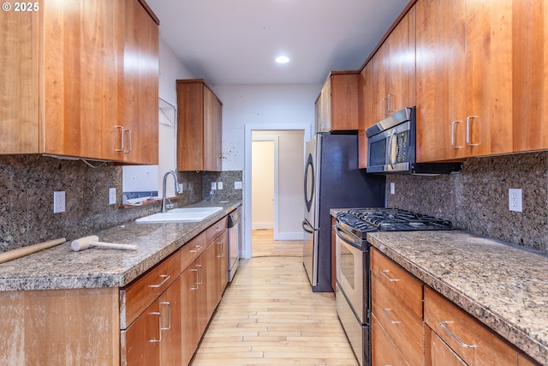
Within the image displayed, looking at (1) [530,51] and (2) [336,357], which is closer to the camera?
(1) [530,51]

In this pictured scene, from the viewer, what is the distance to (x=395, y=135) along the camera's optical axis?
1871 mm

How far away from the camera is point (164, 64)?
2.79m

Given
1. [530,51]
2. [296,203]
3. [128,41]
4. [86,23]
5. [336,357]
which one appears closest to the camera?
[530,51]

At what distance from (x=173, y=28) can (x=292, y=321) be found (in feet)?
9.64

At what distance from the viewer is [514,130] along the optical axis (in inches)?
38.7

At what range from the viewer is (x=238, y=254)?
363 cm

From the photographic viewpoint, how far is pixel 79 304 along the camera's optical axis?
910 mm

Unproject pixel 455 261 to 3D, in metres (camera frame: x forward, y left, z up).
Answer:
(1.04, -0.73, -0.31)

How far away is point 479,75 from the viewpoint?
1.13m

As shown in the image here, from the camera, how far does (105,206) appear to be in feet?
5.63

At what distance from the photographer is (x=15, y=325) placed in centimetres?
90

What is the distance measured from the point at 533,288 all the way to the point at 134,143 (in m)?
1.82

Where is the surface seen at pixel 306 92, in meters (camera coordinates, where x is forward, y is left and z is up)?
(4.03, -0.50, 1.40)

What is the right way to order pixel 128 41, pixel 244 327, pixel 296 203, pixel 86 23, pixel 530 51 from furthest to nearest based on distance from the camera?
pixel 296 203
pixel 244 327
pixel 128 41
pixel 86 23
pixel 530 51

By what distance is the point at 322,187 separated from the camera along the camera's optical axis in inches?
108

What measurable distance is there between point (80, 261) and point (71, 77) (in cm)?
74

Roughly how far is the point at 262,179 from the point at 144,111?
476cm

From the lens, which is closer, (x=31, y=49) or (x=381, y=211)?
(x=31, y=49)

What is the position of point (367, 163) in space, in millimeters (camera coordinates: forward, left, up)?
(2426, -872, 183)

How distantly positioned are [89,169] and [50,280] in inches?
34.7

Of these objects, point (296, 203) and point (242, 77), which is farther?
point (296, 203)

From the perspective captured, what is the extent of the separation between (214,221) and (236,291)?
1117 mm
